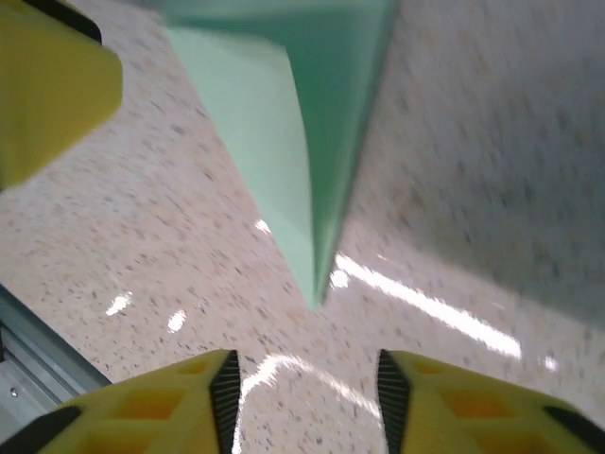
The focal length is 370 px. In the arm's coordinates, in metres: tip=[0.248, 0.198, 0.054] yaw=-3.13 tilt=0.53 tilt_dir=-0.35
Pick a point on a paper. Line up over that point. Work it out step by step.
Paper: pixel (282, 71)
Spot straight below the gripper: (374, 293)
Error right in the image ≈ -0.037 m
Error up in the image ≈ 0.077 m
Image right, in the arm's axes = (cos(yaw), sin(yaw)) = (cos(-3.13), sin(-3.13)) = (-1.000, -0.012)
Image up, in the arm's axes = (-sin(yaw), cos(yaw)) = (0.012, -1.000)
Move = error right * image right + error up * image up = -0.037 * (-1.000, -0.012) + 0.077 * (0.012, -1.000) = (0.038, -0.077) m
New position = tip + move = (0.248, 0.198) + (0.038, -0.077) = (0.286, 0.121) m
Distance to move = sqrt(0.038^2 + (-0.077)^2) = 0.086 m
Lined up already (within 0.02 m)? 0.086 >= 0.02, so no
